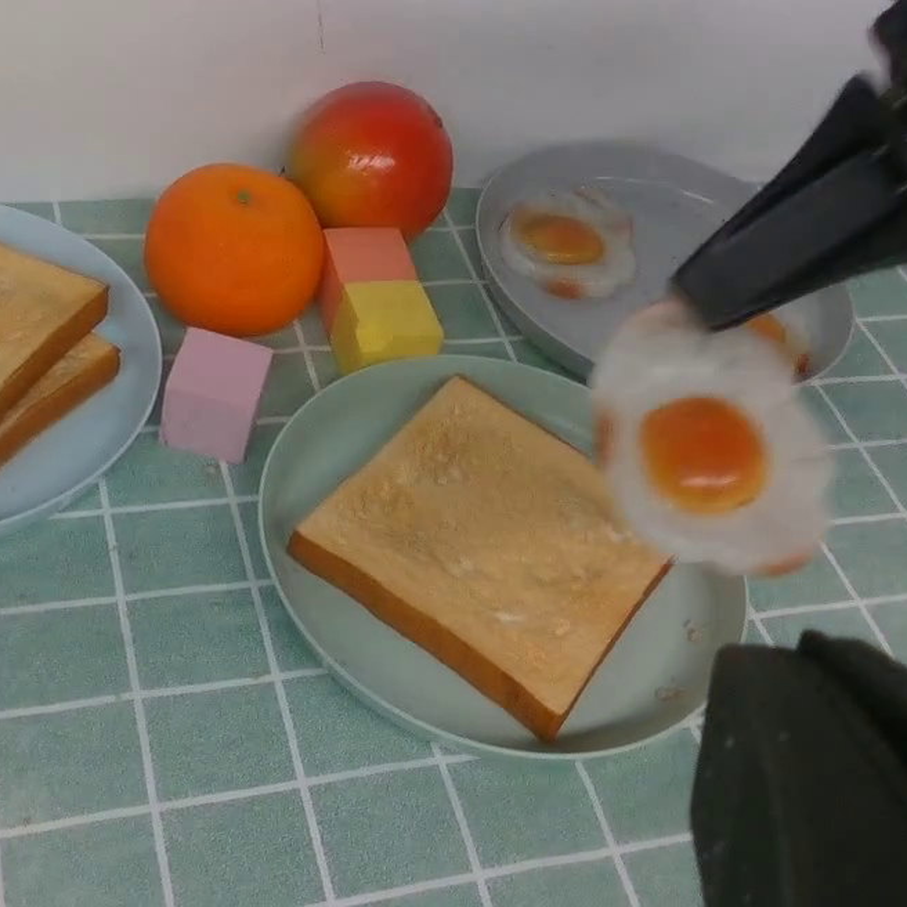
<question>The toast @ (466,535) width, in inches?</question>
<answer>Approximately 4.3 inches.</answer>
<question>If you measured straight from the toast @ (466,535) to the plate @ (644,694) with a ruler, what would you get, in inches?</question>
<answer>Approximately 3.6 inches.</answer>
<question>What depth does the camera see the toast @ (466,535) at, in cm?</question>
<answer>Approximately 45.6 centimeters.</answer>
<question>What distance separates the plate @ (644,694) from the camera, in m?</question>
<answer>Approximately 0.466 meters.</answer>
